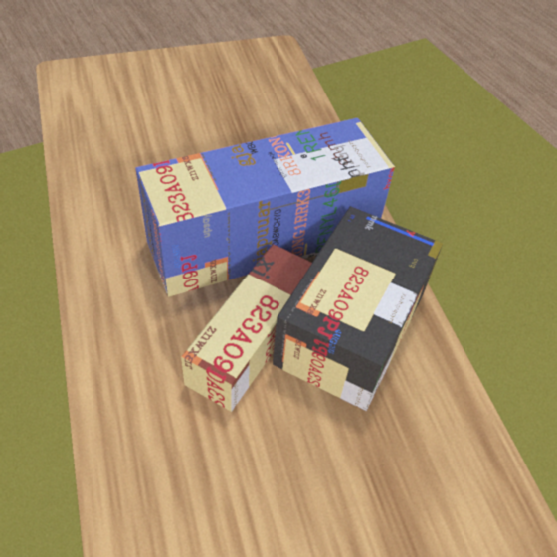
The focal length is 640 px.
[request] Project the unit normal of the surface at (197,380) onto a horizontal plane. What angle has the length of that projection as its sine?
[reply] 90 degrees
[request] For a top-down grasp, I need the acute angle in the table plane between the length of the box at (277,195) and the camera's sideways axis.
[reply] 22 degrees
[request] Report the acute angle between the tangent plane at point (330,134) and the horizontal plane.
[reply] 0 degrees
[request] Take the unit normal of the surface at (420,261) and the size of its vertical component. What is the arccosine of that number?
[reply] 0 degrees
